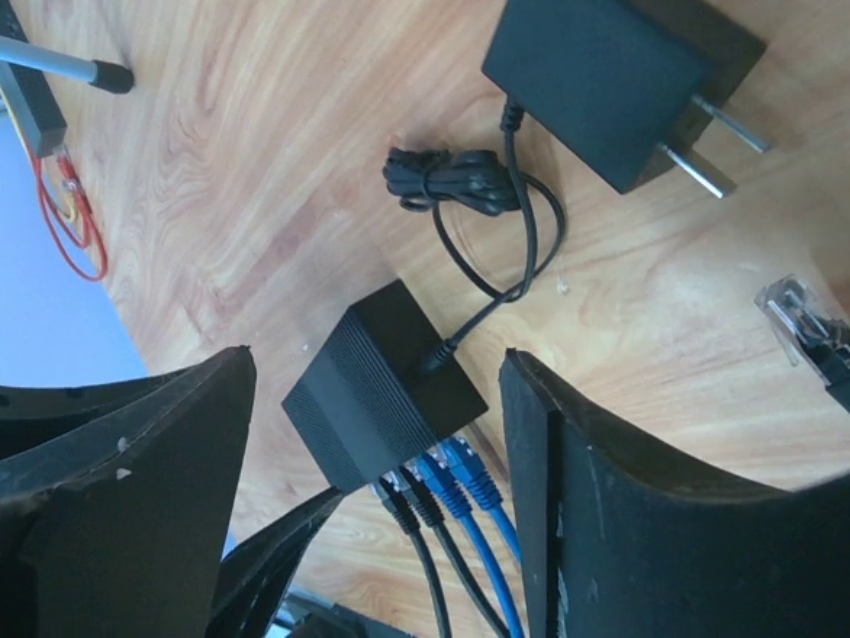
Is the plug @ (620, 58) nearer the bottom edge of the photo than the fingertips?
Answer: nope
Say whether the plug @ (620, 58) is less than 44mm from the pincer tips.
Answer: nope
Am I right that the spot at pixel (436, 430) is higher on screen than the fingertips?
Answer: nope
